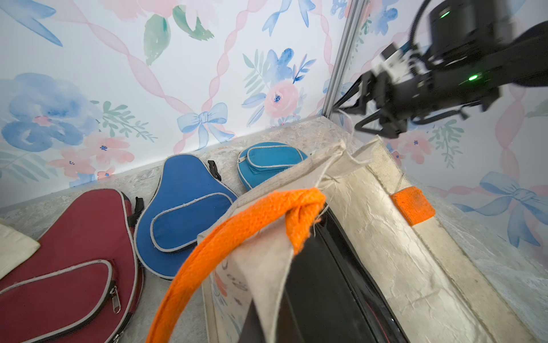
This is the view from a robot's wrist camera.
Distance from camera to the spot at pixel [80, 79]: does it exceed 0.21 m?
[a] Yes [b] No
a
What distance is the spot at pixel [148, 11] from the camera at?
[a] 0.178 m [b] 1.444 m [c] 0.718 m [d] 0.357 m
d
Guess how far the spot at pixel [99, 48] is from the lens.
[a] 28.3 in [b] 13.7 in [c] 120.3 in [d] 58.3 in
b
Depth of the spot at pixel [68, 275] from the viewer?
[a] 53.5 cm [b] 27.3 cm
b
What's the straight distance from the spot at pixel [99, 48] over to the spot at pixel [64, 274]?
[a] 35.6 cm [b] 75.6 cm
a
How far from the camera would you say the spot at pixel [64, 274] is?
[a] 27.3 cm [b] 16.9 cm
a
